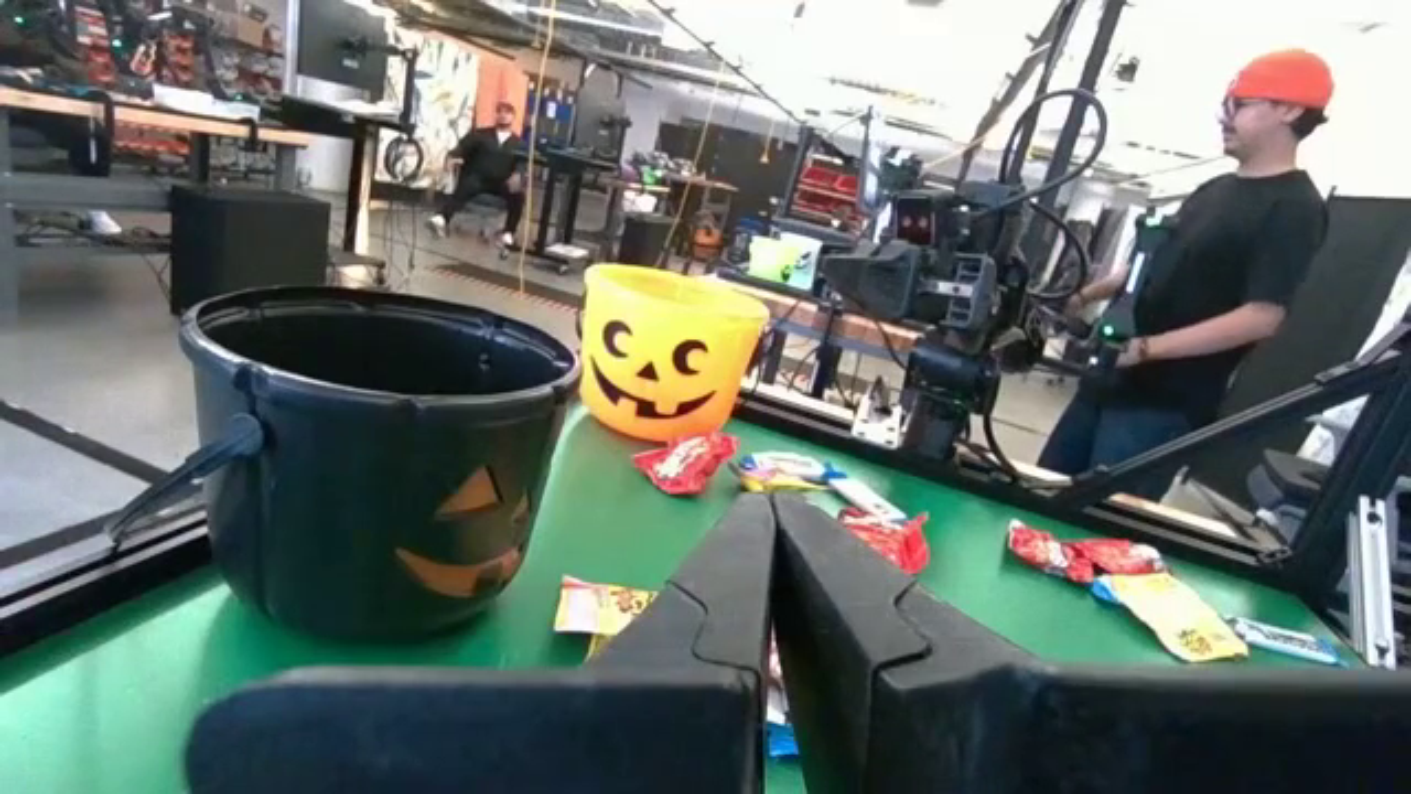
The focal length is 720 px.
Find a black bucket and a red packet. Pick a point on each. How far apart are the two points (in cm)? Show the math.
Black bucket: at (384, 398), depth ~ 26.6 cm
Red packet: at (677, 466), depth ~ 57.5 cm
Gap across the image ~ 10.9 cm
Depth gap = 57.5 - 26.6 = 30.9 cm
Straight-line distance = sqrt(gap across the image**2 + depth gap**2) = sqrt(10.9**2 + 30.9**2) = 32.8 cm
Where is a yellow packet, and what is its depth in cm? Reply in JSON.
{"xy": [1162, 603], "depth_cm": 56.1}
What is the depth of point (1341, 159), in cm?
404.5
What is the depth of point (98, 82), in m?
2.68
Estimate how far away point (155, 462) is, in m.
2.03
